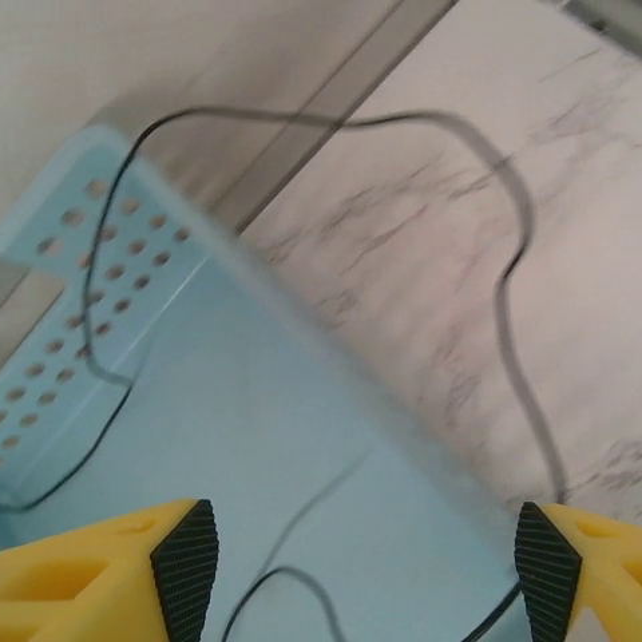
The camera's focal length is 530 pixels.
How long is a straight line from the fingertips to the blue basket at (58, 256)?
1: 36.7 centimetres 2: 17.6 centimetres 3: 76.7 centimetres 4: 8.4 centimetres
2
